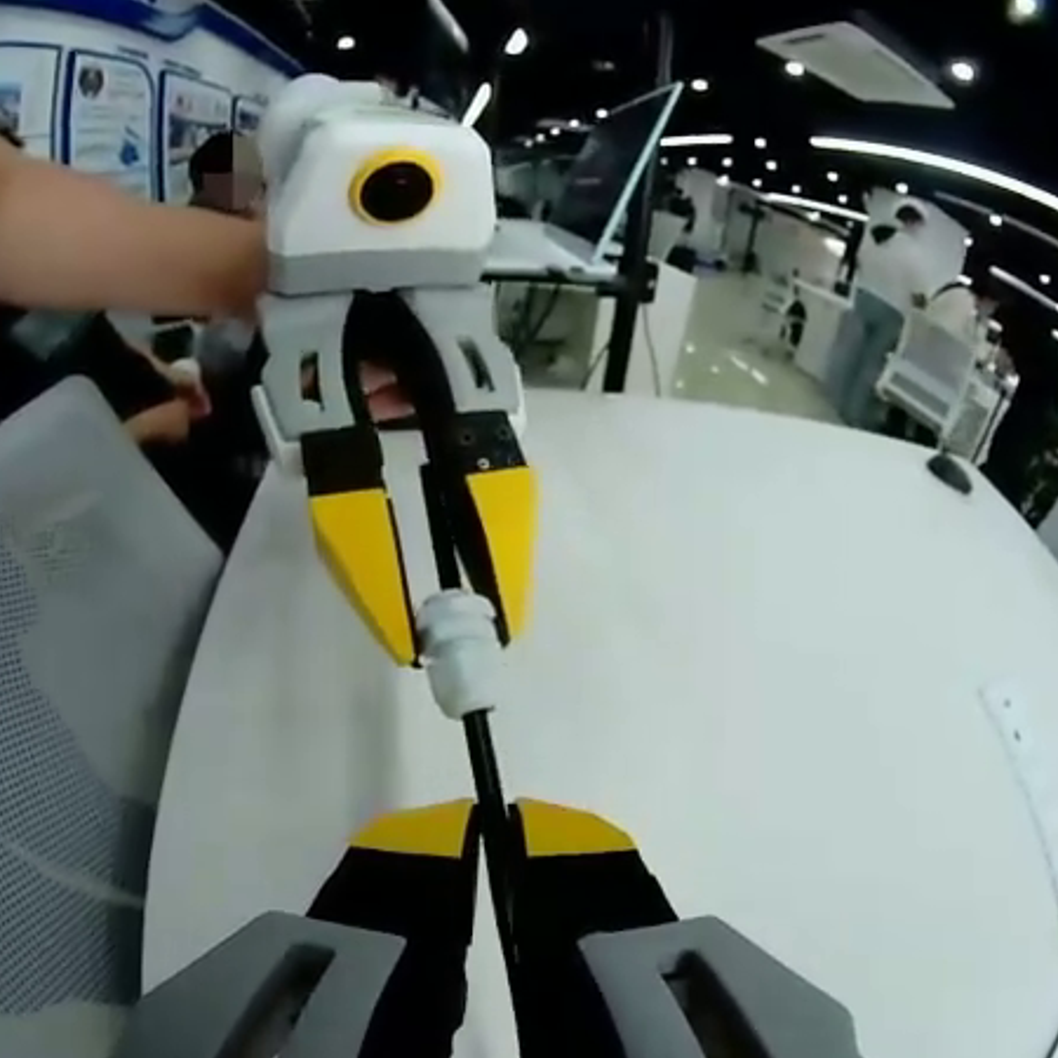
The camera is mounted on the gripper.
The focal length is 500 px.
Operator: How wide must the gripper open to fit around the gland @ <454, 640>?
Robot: It measures about 2.1 centimeters.
